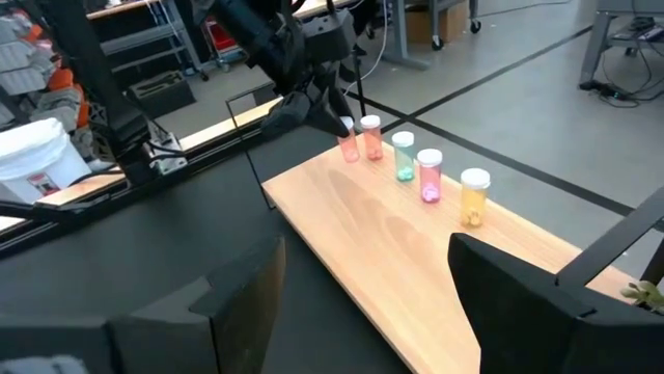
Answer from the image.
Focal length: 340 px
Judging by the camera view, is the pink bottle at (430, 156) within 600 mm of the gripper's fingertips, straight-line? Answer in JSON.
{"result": true}
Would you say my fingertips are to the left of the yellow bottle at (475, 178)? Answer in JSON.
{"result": true}
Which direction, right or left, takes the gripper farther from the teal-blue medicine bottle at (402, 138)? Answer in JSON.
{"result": "left"}
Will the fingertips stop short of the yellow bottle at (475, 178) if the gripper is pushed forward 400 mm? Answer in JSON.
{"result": false}
